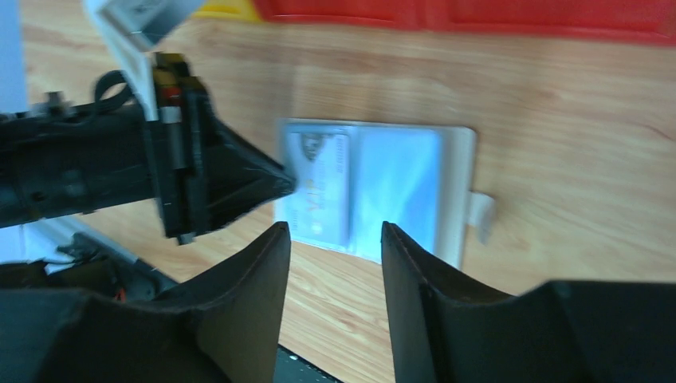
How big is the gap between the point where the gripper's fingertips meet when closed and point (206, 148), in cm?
9.8

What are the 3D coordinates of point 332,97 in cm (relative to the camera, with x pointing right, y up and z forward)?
(-0.2, 7.0, 26.1)

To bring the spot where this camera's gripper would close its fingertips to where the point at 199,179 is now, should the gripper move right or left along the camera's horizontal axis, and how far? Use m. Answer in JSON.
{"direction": "left", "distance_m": 0.073}

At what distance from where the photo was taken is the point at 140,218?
42.2cm

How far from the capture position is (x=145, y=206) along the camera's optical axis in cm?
41.2

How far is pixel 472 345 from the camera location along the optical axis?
0.175 feet

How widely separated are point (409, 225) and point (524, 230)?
0.072 m

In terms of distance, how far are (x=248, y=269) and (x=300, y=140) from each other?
195mm

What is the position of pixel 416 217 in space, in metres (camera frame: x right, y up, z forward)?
(0.057, -0.019, 0.236)

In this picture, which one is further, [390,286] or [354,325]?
[354,325]

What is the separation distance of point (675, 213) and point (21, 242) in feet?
2.882

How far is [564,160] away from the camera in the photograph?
0.633 feet

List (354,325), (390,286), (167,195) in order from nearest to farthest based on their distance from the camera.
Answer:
1. (390,286)
2. (167,195)
3. (354,325)

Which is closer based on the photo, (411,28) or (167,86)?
(167,86)

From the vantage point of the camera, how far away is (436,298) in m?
0.068

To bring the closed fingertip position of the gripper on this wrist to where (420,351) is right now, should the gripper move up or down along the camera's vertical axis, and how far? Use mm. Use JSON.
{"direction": "down", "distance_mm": 19}

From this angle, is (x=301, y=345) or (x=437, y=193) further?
(x=301, y=345)

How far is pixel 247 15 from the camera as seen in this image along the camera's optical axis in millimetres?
248

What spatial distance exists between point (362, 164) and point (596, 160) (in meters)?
0.140

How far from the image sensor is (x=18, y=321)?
0.107 feet

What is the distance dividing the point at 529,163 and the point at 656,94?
64 mm

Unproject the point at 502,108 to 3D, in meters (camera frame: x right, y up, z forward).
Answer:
(0.101, 0.049, 0.205)

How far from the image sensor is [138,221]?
0.426m

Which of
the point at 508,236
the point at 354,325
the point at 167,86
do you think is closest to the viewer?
the point at 167,86

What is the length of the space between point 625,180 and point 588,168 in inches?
0.68

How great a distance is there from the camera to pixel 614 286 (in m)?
0.034

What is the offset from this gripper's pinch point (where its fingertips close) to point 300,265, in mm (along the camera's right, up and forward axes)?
(-24, -49, 155)
